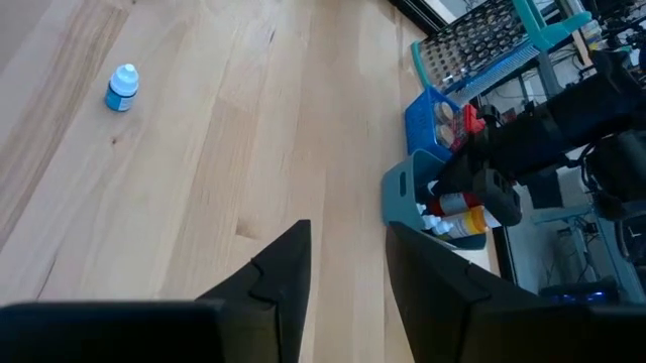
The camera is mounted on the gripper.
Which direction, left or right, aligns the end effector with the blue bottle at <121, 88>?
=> Left
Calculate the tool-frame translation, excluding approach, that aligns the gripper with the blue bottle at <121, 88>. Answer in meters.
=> 0.157 m left / 0.035 m up
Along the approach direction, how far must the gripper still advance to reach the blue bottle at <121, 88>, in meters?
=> 0.150 m
